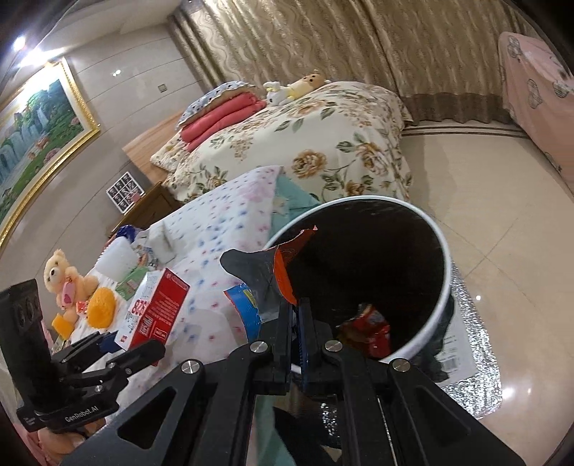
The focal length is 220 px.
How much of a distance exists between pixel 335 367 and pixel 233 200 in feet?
1.041

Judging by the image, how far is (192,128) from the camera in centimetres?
122.9

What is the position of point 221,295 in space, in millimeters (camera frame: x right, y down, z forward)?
(-69, 49, 209)

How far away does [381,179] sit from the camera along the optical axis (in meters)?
0.694

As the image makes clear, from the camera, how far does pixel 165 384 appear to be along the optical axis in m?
0.053

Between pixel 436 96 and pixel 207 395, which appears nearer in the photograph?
pixel 207 395

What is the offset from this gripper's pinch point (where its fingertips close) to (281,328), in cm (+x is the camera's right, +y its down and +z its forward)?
(-0.5, 0.0, -3.6)

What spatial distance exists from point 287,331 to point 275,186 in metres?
0.351

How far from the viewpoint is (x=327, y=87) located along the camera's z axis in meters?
0.919

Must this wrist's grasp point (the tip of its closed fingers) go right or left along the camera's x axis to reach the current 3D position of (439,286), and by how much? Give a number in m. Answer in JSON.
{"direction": "right", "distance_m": 0.117}

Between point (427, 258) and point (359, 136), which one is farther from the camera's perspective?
point (359, 136)

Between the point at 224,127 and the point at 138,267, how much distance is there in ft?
4.015

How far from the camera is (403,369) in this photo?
2.42 inches

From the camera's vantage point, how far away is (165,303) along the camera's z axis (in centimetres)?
16.2

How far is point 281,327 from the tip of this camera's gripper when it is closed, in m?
0.035

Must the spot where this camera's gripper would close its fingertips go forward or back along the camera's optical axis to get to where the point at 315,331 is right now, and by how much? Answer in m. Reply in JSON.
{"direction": "back", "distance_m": 0.039}

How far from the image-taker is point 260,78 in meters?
1.600

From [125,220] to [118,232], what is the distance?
116.3cm

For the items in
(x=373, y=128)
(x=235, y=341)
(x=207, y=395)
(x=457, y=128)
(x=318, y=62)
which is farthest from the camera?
(x=318, y=62)

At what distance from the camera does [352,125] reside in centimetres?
67.0

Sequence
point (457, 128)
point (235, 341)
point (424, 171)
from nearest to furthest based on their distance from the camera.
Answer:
point (235, 341), point (424, 171), point (457, 128)

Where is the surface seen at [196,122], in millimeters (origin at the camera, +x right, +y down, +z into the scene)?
(-640, -838, 1219)

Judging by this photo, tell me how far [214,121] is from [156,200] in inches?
26.38

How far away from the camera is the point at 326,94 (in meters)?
0.795

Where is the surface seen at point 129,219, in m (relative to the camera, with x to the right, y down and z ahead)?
(-1.085, -0.181, 1.177)

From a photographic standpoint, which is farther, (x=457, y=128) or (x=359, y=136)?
(x=457, y=128)

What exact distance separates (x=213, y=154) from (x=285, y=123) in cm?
48.0
